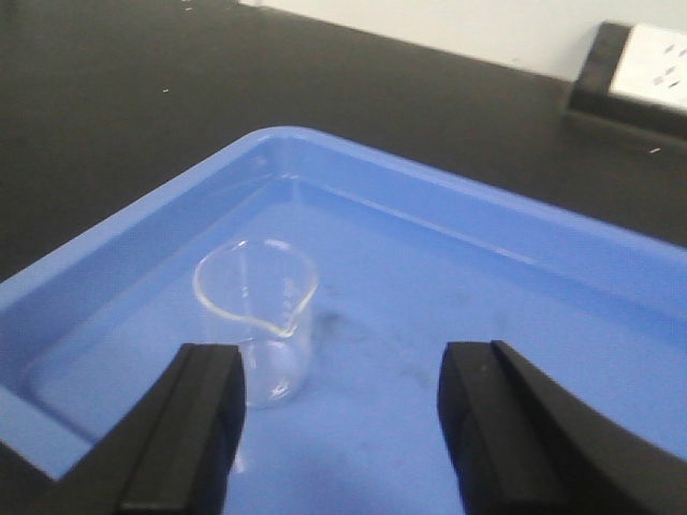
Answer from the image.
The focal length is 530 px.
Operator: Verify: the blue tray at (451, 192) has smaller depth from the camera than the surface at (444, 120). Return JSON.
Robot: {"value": true}
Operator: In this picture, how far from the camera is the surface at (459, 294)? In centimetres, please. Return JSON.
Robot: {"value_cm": 30.5}
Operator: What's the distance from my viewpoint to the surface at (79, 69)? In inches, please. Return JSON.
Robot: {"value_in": 19.1}
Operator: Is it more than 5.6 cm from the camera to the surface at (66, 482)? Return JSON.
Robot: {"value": true}
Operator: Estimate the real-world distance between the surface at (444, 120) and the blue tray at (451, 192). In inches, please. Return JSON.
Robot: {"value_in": 6.9}
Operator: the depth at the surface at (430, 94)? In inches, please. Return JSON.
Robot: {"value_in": 20.9}
